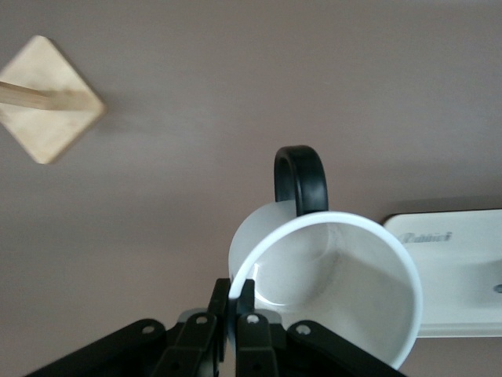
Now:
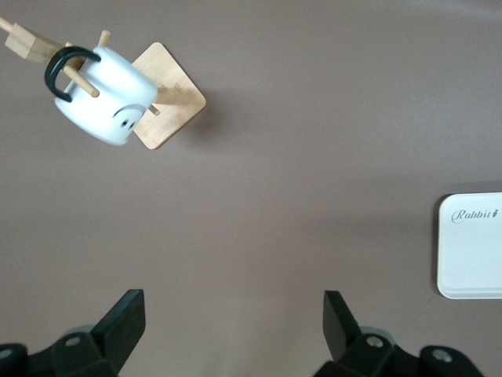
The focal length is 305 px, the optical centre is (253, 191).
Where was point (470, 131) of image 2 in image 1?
[416, 138]
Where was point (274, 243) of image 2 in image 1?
[191, 273]
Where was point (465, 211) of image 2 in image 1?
[413, 234]
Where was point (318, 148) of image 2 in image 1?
[237, 160]
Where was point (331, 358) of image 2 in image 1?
on the gripper
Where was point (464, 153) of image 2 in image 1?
[410, 165]
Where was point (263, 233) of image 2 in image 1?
[178, 261]
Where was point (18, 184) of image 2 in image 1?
out of view
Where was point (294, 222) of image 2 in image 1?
[213, 248]
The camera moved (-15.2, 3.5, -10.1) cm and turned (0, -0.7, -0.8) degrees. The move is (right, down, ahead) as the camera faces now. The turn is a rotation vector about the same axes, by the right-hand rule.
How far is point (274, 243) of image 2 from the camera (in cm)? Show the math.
Same point in image 1: (191, 273)
Lens distortion: small
Corrected for the turn = (191, 273) rotated by (0, 0.7, 0.8) degrees = (194, 272)
Shift in x = 194 - 274 = -80 px
Pixels from centre = 194 - 253 = -59 px
Depth = (focal length * move right - pixels from centre * move ahead) / shift = (305 * (-15.2) - (-59) * (-10.1)) / (-80) = (-4636 - 595.9) / (-80) = -5231.9 / (-80) = 65.4 cm
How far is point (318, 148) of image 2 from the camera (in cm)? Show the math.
Same point in image 1: (237, 160)
Lens distortion: small
Corrected for the turn = (237, 160) rotated by (0, 0.7, 0.8) degrees = (241, 160)
Shift in x = 241 - 318 = -77 px
Pixels from centre = 241 - 253 = -12 px
Depth = (focal length * move right - pixels from centre * move ahead) / shift = (305 * (-15.2) - (-12) * (-10.1)) / (-77) = (-4636 - 121.2) / (-77) = -4757.2 / (-77) = 61.8 cm
